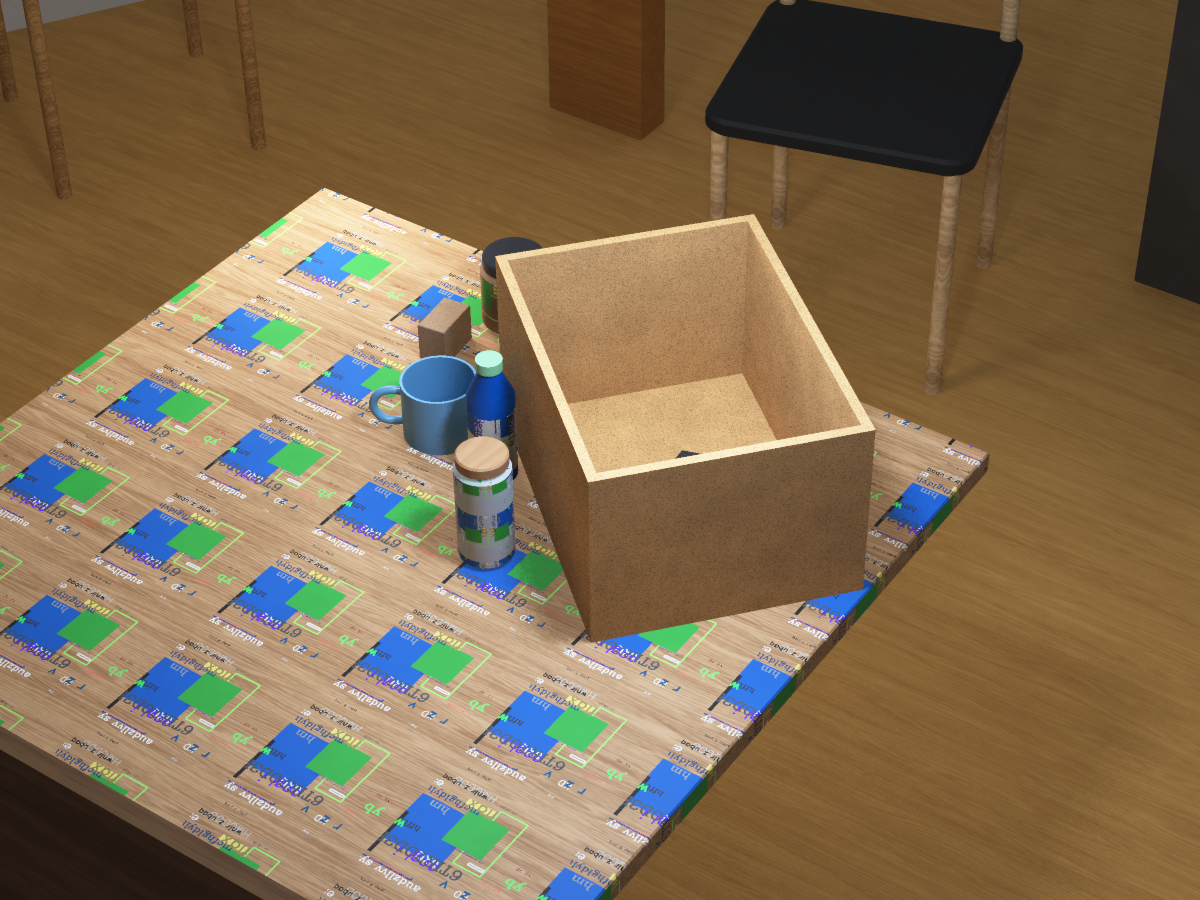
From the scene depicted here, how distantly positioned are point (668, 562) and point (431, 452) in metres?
0.399

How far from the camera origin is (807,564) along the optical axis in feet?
8.490

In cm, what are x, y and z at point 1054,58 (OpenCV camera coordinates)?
(90.7, -78.1, 493.1)

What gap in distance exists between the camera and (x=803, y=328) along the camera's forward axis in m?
2.639

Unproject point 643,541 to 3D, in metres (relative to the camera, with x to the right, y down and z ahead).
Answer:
(0.044, 0.093, 2.505)

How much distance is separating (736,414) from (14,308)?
188.8cm

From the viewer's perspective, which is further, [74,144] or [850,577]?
[74,144]

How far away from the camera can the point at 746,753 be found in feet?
11.439

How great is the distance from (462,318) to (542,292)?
7.95 inches

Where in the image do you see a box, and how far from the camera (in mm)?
(445, 329), 2913 mm

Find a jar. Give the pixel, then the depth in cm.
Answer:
(484, 502), 259.7 cm

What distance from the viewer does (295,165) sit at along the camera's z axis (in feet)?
15.287

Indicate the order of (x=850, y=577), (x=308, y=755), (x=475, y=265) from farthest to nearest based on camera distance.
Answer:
(x=475, y=265), (x=850, y=577), (x=308, y=755)

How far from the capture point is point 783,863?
333.1 centimetres

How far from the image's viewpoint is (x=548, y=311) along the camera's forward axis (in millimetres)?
2786

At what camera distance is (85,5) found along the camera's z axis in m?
5.094

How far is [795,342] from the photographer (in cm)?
267.8

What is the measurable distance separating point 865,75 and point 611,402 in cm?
132.6

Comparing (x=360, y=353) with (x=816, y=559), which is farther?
(x=360, y=353)
